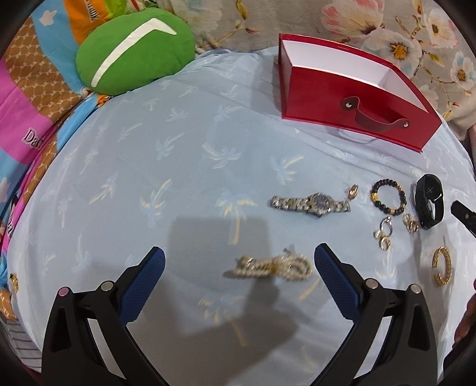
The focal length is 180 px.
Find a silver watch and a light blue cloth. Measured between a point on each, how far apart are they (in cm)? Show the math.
Silver watch: at (309, 204), depth ≈ 17.1 cm
Light blue cloth: at (184, 166), depth ≈ 21.3 cm
Difference in the image plane ≈ 14.2 cm
Depth difference = 21.3 − 17.1 = 4.2 cm
Straight-line distance = √(difference in the image plane² + depth difference²) = √(14.2² + 4.2²) = 14.8 cm
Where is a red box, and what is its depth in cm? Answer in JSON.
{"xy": [351, 98], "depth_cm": 20.3}
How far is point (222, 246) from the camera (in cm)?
16.0
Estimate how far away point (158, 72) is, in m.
0.390
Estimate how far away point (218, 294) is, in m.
0.136
